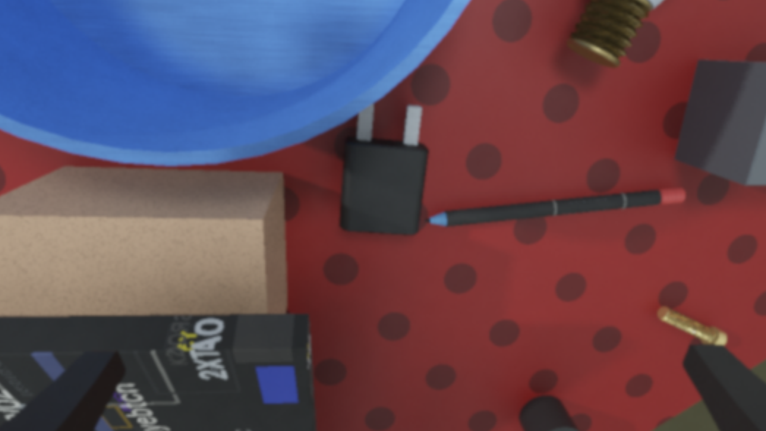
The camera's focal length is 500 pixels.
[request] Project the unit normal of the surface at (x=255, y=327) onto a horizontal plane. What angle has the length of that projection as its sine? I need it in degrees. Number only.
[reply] 65
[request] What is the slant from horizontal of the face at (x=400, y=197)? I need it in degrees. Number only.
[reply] 0
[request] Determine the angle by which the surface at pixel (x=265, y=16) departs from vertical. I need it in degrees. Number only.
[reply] 90
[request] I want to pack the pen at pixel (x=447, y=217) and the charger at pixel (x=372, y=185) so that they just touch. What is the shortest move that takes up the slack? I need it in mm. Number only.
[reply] 5
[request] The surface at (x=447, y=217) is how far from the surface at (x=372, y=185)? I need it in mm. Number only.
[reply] 45
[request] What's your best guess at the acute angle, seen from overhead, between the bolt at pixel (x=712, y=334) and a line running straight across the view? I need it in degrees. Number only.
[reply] 27
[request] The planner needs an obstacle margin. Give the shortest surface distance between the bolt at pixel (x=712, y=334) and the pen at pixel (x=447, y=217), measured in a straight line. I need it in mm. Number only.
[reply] 65
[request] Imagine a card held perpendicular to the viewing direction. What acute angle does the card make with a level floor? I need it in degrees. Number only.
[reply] 19
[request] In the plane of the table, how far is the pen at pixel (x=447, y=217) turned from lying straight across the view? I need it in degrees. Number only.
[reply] 5
